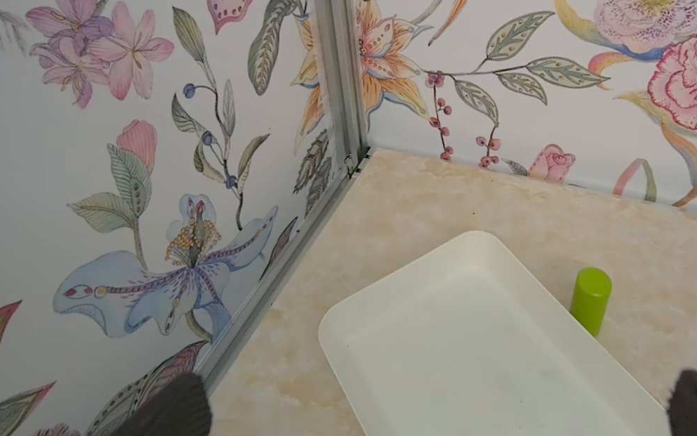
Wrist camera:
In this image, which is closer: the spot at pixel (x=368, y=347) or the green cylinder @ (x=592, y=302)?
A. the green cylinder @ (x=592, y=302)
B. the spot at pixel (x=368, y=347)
A
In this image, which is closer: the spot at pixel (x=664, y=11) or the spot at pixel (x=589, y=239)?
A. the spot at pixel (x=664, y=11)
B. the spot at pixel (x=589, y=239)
A
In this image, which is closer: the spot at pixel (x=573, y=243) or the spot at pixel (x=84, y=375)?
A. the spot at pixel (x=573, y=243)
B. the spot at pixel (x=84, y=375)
B
